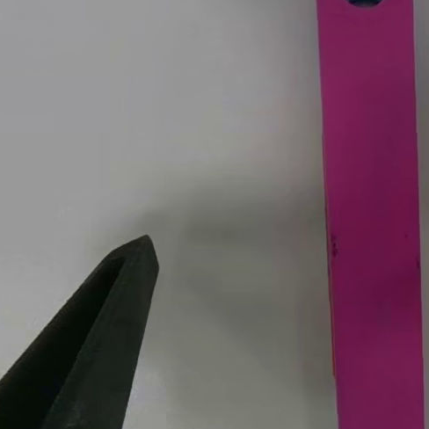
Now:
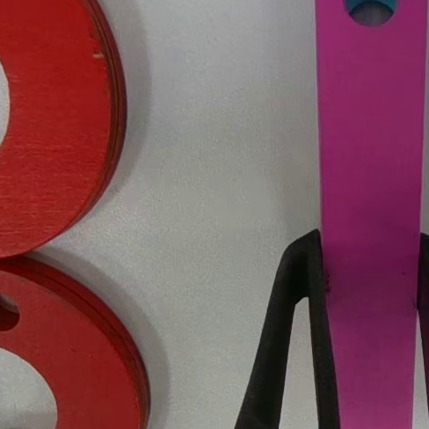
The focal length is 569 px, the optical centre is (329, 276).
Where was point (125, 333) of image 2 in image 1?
out of view
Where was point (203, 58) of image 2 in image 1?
out of view
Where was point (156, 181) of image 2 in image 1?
out of view
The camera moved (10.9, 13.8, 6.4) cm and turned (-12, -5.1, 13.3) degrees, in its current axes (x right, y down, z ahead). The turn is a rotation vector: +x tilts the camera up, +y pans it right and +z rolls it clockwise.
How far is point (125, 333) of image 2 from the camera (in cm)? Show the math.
In image 1: out of view, so can't triangulate
Depth ~ 13.4 cm
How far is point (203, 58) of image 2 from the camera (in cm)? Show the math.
In image 1: out of view, so can't triangulate
Depth ~ 11.3 cm
